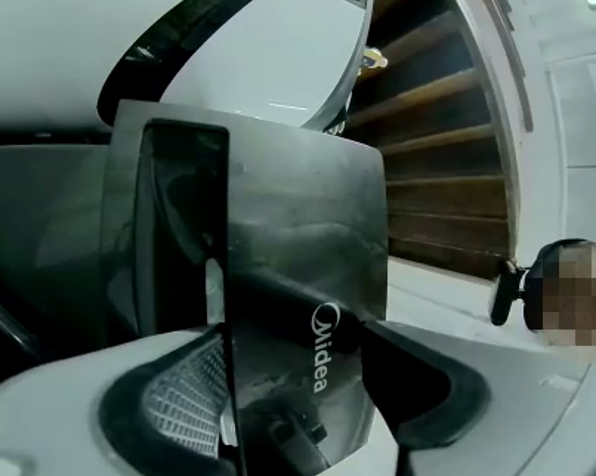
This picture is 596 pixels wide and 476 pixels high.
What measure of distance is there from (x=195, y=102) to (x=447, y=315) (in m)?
1.889

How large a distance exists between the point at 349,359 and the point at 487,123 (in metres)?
1.260

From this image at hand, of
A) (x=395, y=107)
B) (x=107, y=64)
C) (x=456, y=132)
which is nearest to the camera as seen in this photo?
(x=107, y=64)

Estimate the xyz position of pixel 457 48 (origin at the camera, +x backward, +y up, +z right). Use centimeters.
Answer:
(-69.7, 87.2, 76.5)

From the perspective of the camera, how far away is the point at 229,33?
0.245 m

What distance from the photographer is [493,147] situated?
0.903 metres

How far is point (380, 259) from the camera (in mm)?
117

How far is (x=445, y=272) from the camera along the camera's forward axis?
1542mm

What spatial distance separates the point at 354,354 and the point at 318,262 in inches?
2.26

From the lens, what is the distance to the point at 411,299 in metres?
1.759

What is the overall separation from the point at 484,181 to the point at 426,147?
42.1 centimetres

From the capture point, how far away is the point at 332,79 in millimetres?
355

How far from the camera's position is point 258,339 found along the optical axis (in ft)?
0.309

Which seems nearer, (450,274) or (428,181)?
(428,181)

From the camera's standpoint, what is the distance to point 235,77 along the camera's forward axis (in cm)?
30.6

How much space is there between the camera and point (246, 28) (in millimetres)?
249

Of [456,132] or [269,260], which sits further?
[456,132]

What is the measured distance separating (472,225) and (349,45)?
1492mm

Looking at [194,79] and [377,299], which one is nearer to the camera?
[377,299]

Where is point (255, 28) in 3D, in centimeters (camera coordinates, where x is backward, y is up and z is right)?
(-25.4, 31.9, -6.6)

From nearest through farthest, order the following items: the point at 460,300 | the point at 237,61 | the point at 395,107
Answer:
1. the point at 237,61
2. the point at 395,107
3. the point at 460,300

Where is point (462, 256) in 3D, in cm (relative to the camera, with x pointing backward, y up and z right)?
(-148.3, -16.3, 123.7)

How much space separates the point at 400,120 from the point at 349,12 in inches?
45.76
